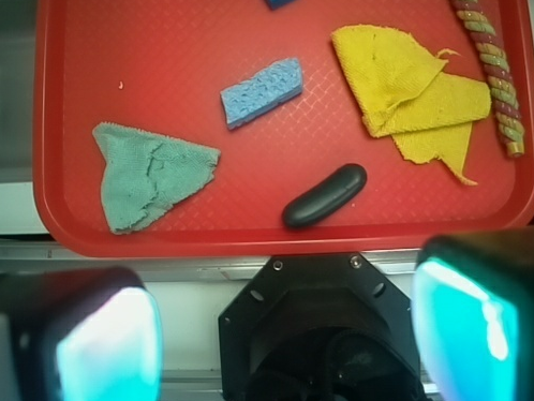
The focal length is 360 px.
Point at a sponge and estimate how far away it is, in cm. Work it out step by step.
Position in the image: (264, 93)
Edge pixels: (225, 112), (301, 71)
Size in pixels = √((301 − 225)² + (112 − 71)²) = 86 px
Physical size ≈ 6.5 cm
Distance = focal length × physical size / size in pixels = 360 × 6.5 / 86 = 27.2 cm
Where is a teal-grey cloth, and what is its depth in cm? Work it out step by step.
Position in the image: (147, 173)
Edge pixels: (135, 230), (158, 134)
Size in pixels = √((158 − 135)² + (230 − 134)²) = 99 px
Physical size ≈ 7.7 cm
Distance = focal length × physical size / size in pixels = 360 × 7.7 / 99 = 28.0 cm
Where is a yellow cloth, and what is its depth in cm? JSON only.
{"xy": [408, 93], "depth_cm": 27.1}
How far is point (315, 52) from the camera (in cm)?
29.0
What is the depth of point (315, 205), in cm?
26.6
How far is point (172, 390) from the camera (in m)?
0.274
